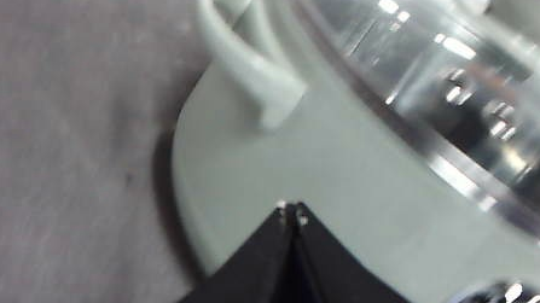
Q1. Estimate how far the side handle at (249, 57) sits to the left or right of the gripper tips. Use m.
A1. left: 0.016

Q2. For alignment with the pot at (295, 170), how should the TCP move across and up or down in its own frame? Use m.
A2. right: 0.002, down: 0.030

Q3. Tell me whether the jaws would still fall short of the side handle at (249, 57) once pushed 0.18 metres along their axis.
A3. No.

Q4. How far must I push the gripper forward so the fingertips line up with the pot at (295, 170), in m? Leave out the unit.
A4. 0.087

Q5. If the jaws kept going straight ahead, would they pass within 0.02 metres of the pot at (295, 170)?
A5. No.

